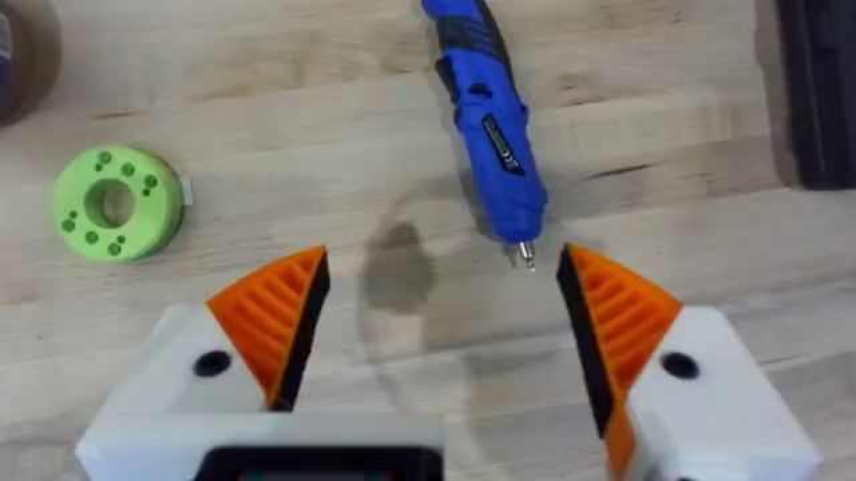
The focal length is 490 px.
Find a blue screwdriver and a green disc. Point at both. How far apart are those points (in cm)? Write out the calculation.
Blue screwdriver: at (474, 66), depth ≈ 35.9 cm
Green disc: at (111, 169), depth ≈ 36.6 cm
Gap across the image ≈ 28.0 cm
Depth gap = 36.6 − 35.9 = 0.7 cm
Distance = √(gap across the image² + depth gap²) = √(28.0² + 0.7²) = 28.0 cm
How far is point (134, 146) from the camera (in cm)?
38.6
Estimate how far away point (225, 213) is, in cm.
38.8
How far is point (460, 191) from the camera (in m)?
0.395
